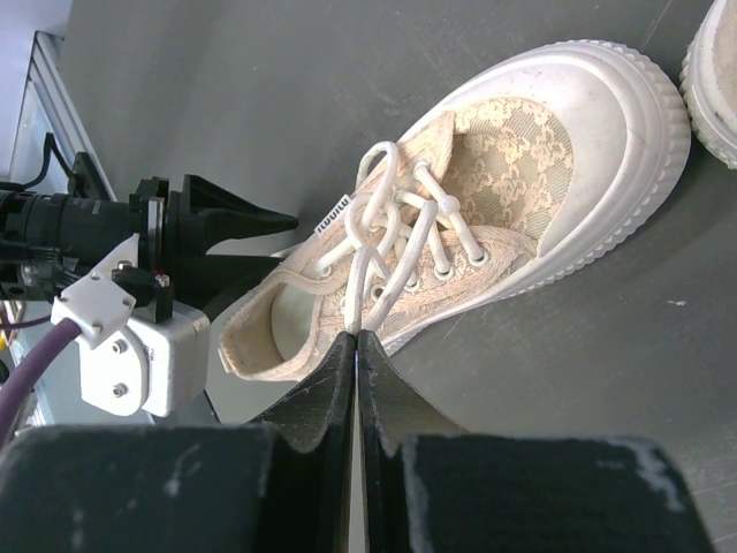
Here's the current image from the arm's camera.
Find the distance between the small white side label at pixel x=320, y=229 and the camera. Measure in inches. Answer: Close to 9.0 in.
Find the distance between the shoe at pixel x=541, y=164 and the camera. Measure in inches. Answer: Close to 6.9 in.
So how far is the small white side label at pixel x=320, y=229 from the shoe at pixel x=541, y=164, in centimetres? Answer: Looks like 10.7 cm.
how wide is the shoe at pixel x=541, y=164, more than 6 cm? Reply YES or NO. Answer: YES
